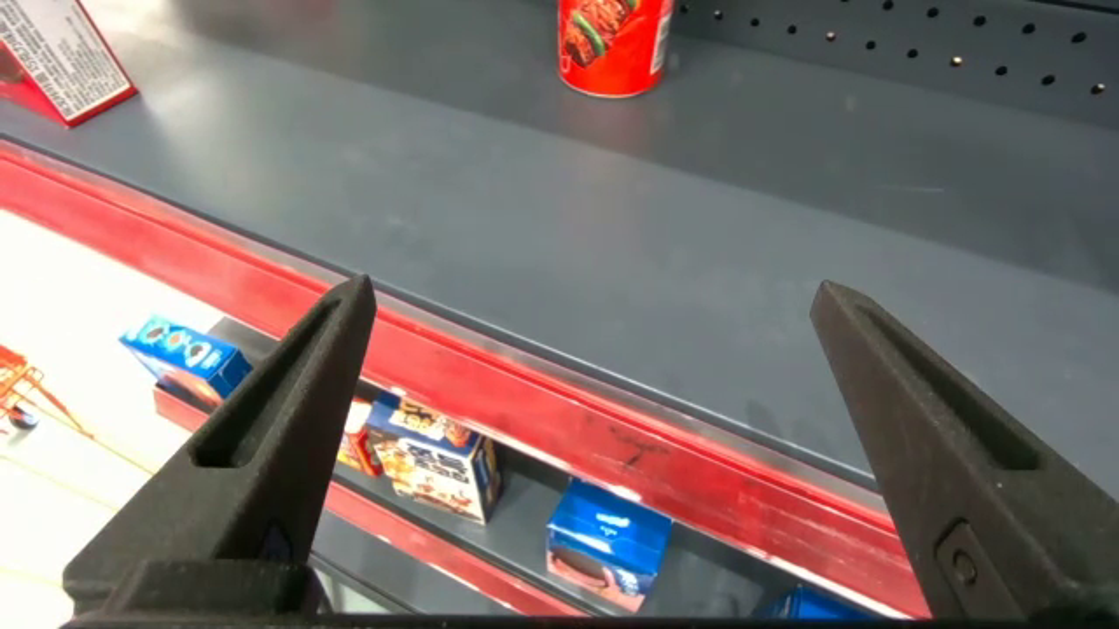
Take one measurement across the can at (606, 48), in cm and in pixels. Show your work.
Physical size ≈ 6.8 cm
Edges: (558, 48), (665, 48)
Apparent size = 665 - 558 = 107 px
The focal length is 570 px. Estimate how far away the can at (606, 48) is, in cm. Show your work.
Distance = focal length · physical size / apparent size = 570 · 6.8 / 107 = 36.2 cm
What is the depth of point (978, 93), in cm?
38.0
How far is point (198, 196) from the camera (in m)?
0.31
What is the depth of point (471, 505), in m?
0.55
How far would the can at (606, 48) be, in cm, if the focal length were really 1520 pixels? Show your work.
Distance = focal length · physical size / apparent size = 1520 · 6.8 / 107 = 96.6 cm
